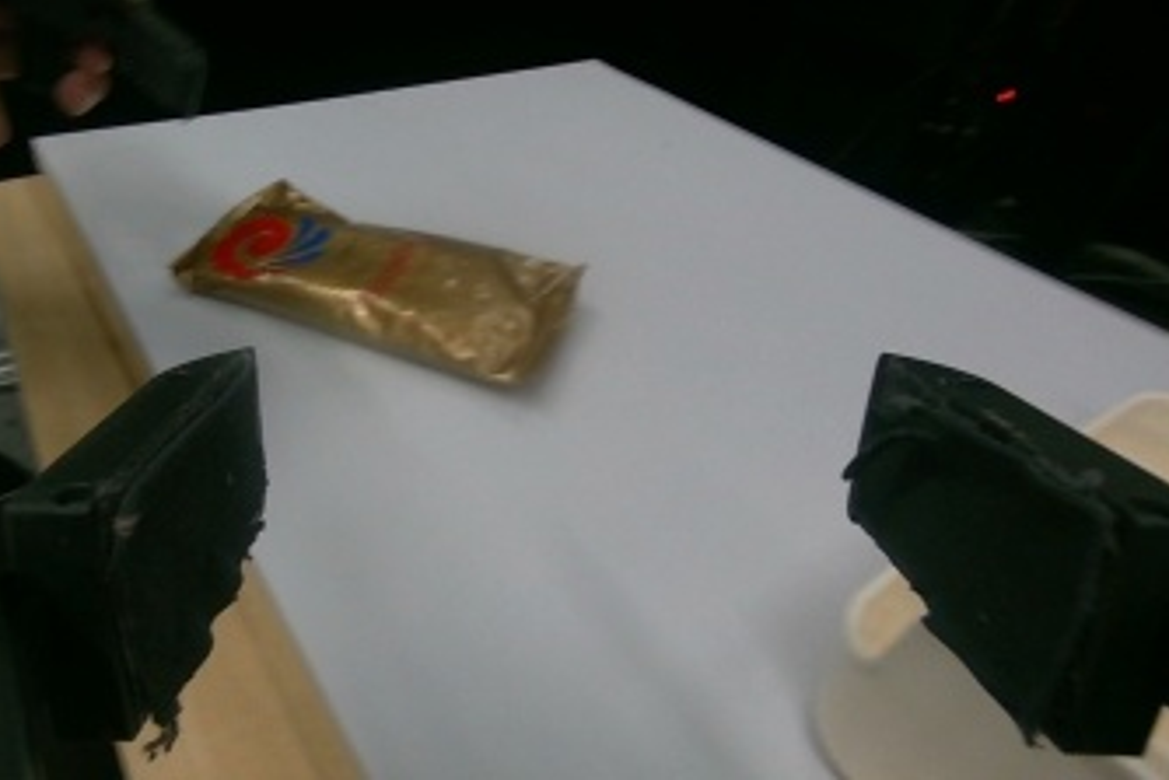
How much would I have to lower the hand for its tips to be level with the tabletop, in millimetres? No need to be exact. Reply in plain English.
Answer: To bring its tips level with the tabletop, the hand must descend 155 mm.
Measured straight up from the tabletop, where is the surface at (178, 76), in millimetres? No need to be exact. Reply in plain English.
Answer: The surface at (178, 76) is 134 mm above the tabletop.
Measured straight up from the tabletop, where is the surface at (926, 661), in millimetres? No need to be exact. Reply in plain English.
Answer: Relative to the tabletop, the height of the surface at (926, 661) is 72 mm.
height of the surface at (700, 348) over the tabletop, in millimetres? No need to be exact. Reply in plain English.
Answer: Relative to the tabletop, the height of the surface at (700, 348) is 0 mm.
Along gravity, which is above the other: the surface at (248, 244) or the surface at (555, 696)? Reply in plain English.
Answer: Of the surface at (248, 244) and the surface at (555, 696), the surface at (248, 244) is higher.
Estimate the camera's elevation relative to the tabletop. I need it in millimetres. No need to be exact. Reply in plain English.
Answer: The lens's height over the tabletop is 229 mm.
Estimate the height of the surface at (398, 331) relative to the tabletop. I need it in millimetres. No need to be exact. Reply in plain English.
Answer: The surface at (398, 331) is 16 mm above the tabletop.
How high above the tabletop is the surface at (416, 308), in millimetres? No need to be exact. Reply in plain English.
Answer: Relative to the tabletop, the height of the surface at (416, 308) is 23 mm.
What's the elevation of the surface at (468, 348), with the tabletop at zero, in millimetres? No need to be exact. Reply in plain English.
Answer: Measured up from the tabletop, the surface at (468, 348) is at 17 mm.
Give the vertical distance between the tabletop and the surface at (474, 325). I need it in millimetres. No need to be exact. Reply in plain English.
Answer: Measured up from the tabletop, the surface at (474, 325) is at 22 mm.
